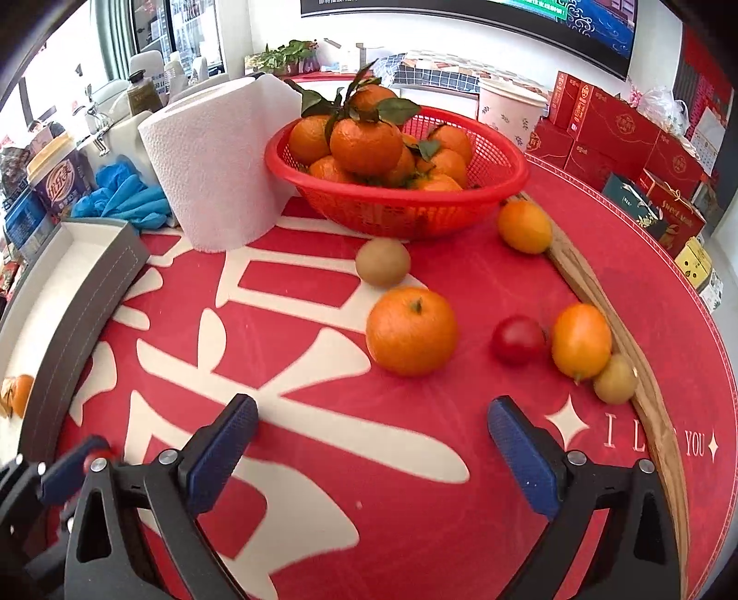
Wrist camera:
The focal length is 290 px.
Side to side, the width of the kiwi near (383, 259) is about 26 mm.
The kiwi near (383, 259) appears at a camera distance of 131 mm.
